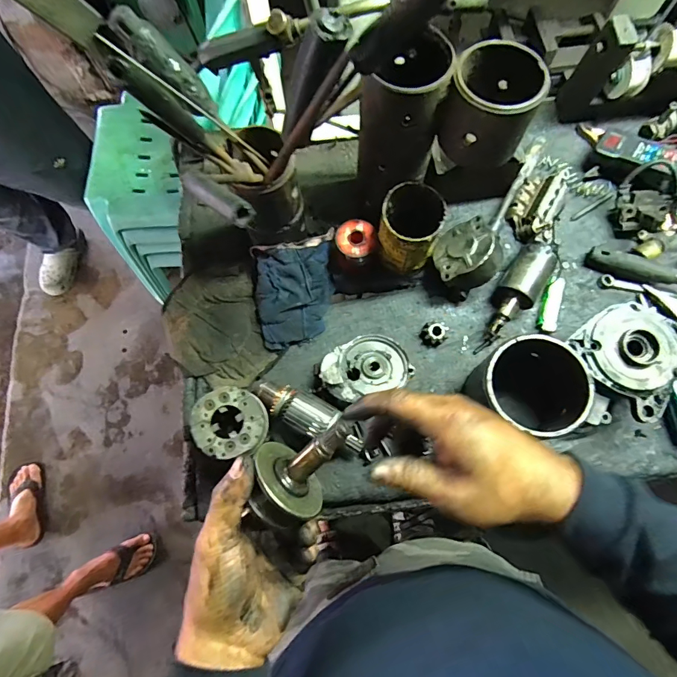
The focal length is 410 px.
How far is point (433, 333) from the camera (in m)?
0.546
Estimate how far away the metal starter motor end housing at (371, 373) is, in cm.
53.1
